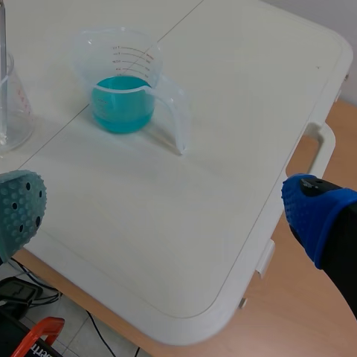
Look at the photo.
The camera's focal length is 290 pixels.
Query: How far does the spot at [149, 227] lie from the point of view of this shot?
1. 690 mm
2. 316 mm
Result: 2. 316 mm
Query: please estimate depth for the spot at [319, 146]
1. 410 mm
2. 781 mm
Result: 1. 410 mm
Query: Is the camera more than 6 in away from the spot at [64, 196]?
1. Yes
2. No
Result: 1. Yes
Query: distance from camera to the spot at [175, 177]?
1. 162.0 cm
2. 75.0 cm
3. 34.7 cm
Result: 3. 34.7 cm
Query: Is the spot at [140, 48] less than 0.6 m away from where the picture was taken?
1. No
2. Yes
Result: 2. Yes
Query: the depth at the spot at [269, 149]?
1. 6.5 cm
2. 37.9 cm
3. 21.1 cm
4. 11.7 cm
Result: 2. 37.9 cm
